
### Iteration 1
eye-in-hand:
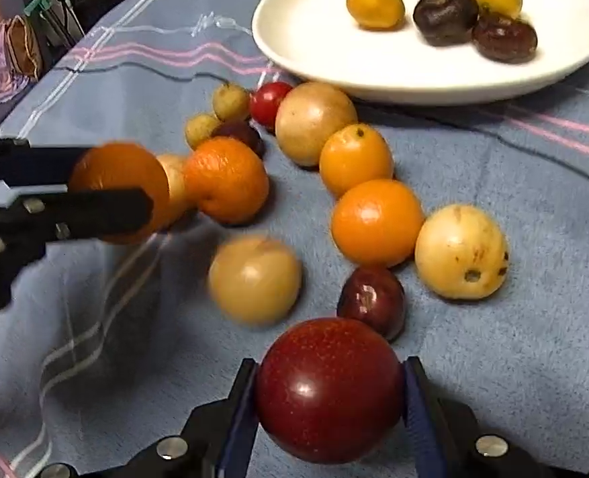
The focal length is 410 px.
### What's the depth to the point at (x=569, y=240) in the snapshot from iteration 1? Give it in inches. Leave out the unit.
6.0


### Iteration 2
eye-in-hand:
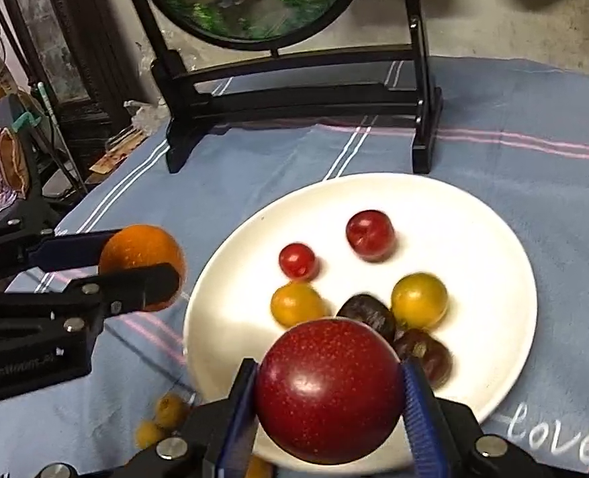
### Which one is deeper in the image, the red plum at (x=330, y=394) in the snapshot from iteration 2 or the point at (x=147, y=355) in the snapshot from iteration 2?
point at (x=147, y=355) in the snapshot from iteration 2


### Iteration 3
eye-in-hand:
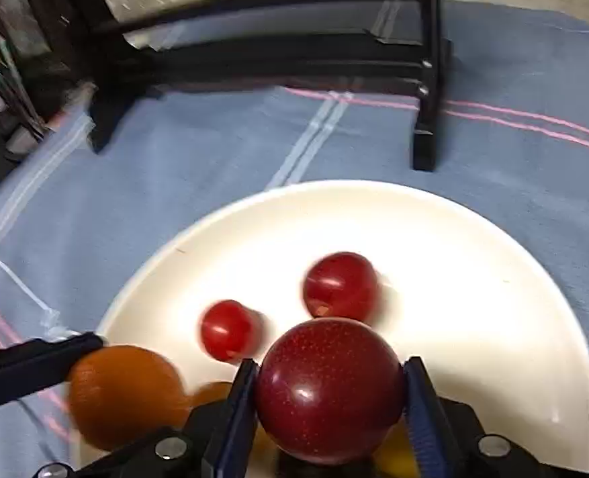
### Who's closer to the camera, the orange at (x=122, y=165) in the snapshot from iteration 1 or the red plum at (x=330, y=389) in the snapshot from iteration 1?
red plum

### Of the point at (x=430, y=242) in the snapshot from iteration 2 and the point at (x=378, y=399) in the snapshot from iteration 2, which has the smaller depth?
point at (x=378, y=399) in the snapshot from iteration 2

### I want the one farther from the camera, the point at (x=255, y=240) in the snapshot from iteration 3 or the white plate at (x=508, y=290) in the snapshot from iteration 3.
point at (x=255, y=240) in the snapshot from iteration 3

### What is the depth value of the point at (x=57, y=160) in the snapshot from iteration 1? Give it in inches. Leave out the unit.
6.4

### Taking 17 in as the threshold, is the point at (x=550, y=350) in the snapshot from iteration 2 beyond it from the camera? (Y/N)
N.

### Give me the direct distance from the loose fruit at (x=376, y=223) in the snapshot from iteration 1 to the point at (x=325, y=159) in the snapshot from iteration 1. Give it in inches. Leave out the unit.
1.7

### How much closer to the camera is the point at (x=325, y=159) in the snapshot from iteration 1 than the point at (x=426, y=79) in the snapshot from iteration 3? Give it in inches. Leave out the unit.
2.9

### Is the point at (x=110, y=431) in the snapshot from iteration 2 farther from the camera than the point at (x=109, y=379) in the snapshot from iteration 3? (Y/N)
Y.

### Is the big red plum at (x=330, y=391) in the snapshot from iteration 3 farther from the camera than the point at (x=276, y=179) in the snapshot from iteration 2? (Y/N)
N.

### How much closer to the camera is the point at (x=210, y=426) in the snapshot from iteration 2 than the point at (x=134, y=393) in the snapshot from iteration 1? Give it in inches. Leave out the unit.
3.8

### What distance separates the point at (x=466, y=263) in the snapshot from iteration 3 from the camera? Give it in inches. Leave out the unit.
7.7

